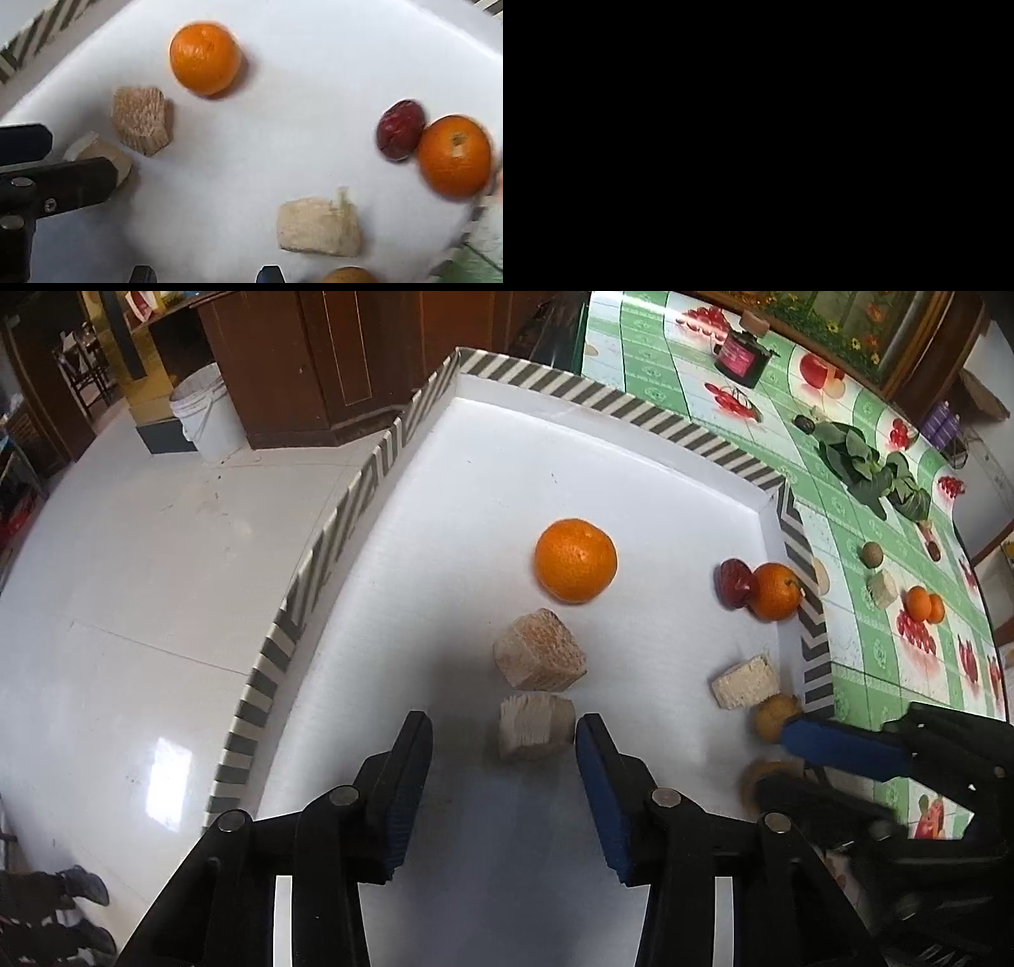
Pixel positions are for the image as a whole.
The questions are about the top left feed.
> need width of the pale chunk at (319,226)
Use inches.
0.8 in
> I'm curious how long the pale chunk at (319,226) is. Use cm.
3.0 cm
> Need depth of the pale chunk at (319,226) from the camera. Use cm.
13.0 cm
